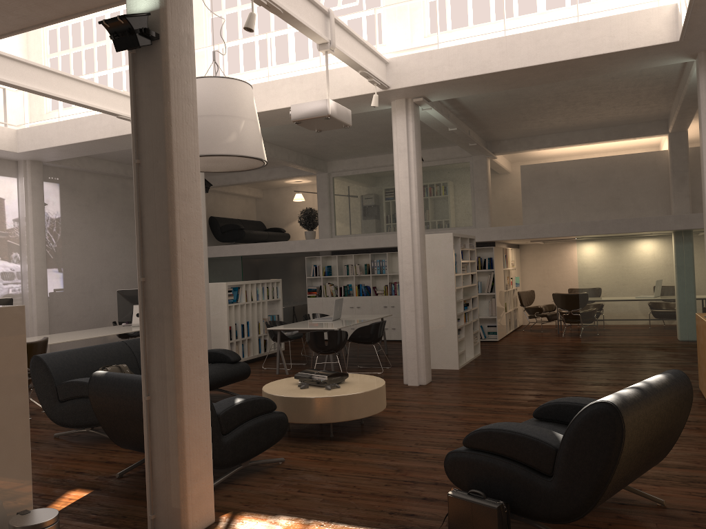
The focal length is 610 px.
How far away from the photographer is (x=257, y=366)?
13.6 m

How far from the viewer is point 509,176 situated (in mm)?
20093

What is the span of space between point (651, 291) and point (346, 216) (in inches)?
334

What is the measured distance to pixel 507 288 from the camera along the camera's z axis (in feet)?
56.9

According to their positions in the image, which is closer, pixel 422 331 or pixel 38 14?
pixel 38 14

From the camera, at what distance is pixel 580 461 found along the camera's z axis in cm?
414

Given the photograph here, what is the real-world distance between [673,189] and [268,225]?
46.9ft

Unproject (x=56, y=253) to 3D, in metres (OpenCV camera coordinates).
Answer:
(-7.51, -0.27, 15.47)

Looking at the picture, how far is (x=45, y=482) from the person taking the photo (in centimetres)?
634

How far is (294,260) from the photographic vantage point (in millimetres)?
23378

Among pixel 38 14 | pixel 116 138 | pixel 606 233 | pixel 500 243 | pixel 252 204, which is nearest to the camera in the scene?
pixel 38 14

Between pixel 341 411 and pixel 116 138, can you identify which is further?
pixel 116 138

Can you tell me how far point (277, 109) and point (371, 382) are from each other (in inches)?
216

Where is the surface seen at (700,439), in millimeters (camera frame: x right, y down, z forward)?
(3888, 1954, 6834)

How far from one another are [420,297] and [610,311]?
6.57 meters

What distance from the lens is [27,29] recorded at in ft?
23.0

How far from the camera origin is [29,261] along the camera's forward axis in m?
14.5

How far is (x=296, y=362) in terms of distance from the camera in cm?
1392

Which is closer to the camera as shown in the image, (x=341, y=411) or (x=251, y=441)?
(x=251, y=441)

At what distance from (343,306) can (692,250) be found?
899cm

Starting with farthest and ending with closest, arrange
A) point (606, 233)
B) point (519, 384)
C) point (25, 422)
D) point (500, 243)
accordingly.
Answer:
1. point (500, 243)
2. point (606, 233)
3. point (519, 384)
4. point (25, 422)

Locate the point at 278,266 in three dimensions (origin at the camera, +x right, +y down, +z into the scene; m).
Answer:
(-2.87, 0.07, 23.65)

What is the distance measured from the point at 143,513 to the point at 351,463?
7.11 ft
